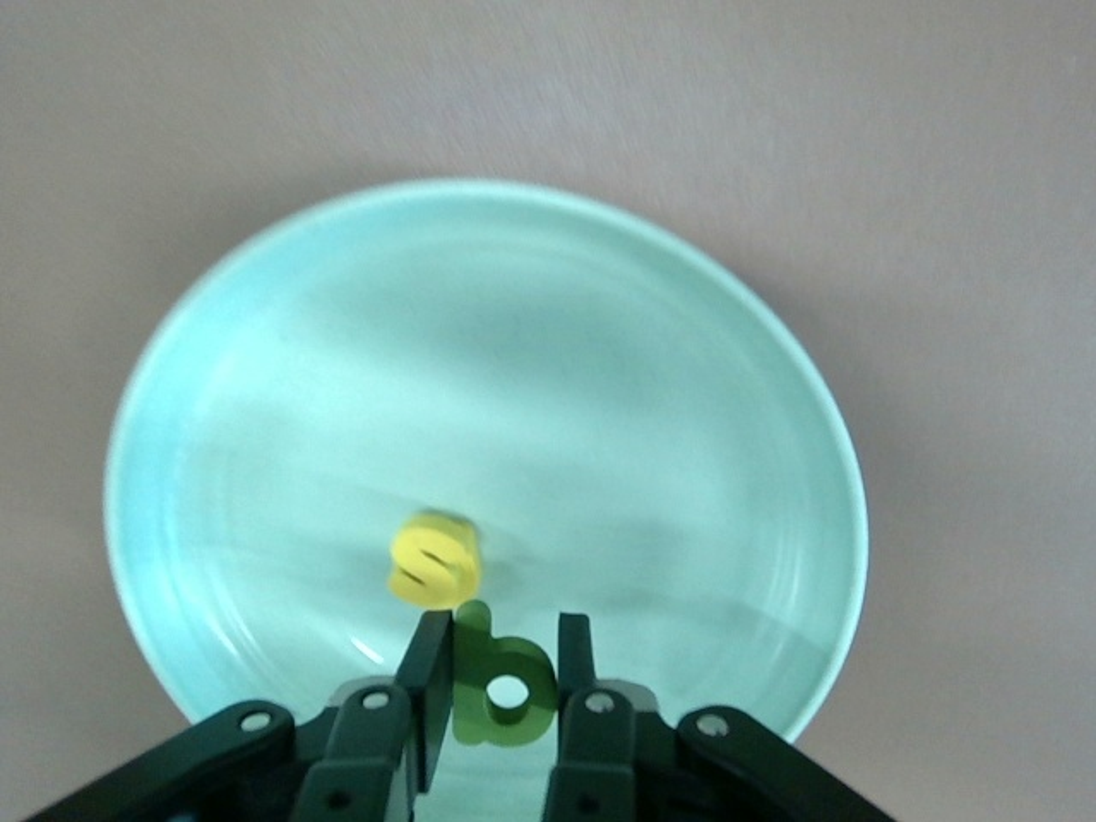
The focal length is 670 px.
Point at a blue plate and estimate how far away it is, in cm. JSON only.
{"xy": [504, 355], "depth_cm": 17.9}
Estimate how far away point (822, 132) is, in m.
0.16
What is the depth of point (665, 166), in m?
0.17
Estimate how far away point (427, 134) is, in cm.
16.5
